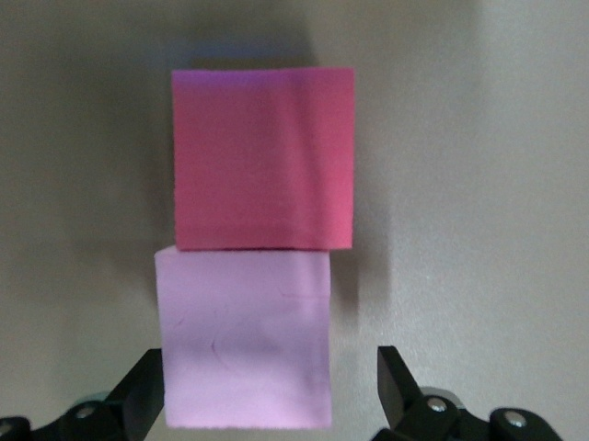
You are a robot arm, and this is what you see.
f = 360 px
Q1. Edge to edge, how wide is the pink block at pixel [264, 137]? I need it in millimeters.
A1. The real width of the pink block at pixel [264, 137] is roughly 58 mm.

